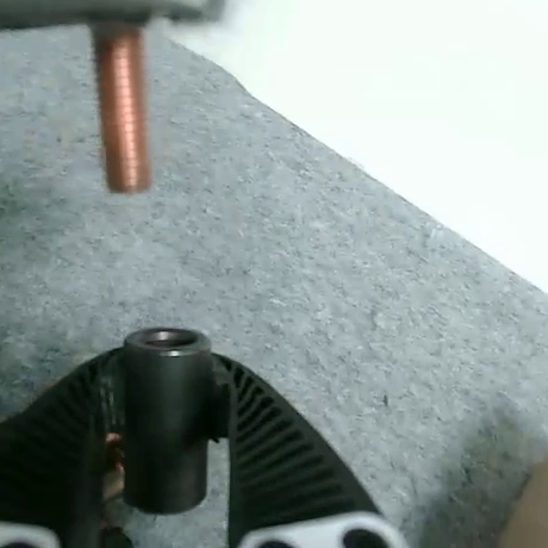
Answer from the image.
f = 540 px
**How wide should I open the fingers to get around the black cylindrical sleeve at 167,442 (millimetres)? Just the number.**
17

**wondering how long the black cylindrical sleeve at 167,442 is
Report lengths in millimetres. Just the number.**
38

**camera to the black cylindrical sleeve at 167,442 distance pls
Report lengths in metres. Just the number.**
0.110

